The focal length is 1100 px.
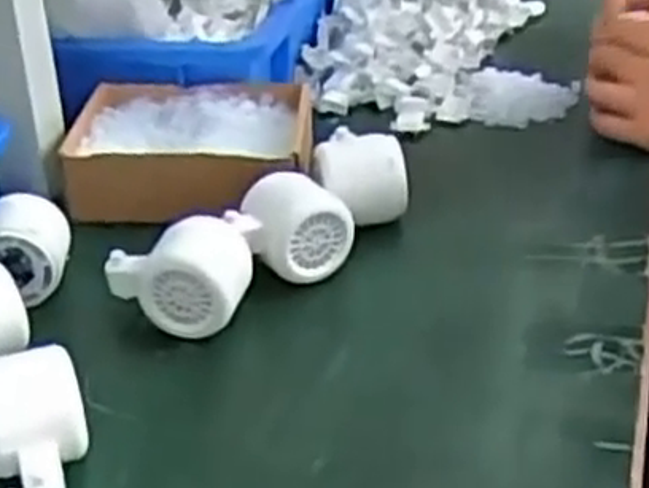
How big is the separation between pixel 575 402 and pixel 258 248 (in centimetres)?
21.2

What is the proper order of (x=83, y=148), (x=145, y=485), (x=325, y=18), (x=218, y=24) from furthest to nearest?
(x=325, y=18)
(x=218, y=24)
(x=83, y=148)
(x=145, y=485)

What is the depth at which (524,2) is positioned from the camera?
1.20 metres

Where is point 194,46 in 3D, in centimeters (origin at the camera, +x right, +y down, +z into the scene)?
(-10.3, -15.6, 87.2)

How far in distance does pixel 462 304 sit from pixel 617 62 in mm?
284

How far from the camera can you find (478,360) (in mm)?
620

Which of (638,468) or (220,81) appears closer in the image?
(638,468)

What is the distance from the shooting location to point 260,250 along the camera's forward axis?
68.4cm

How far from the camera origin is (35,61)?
2.491 feet

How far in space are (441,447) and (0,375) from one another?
22.2 cm

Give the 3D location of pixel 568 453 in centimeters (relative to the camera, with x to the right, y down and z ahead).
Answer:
(11.9, 10.3, 55.3)

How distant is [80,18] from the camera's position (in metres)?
0.86

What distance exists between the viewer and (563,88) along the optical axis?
0.97 meters

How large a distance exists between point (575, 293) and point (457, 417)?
149 millimetres

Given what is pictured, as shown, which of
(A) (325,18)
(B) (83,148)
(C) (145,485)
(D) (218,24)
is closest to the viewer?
(C) (145,485)

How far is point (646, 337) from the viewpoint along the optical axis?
24.95 inches

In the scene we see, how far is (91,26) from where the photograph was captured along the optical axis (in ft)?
2.85

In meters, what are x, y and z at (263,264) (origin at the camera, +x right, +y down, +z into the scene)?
(-0.039, 0.013, 0.687)

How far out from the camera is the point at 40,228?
2.259 feet

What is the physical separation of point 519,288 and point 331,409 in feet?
0.55

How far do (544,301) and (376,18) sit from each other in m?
0.46

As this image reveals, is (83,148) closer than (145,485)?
No
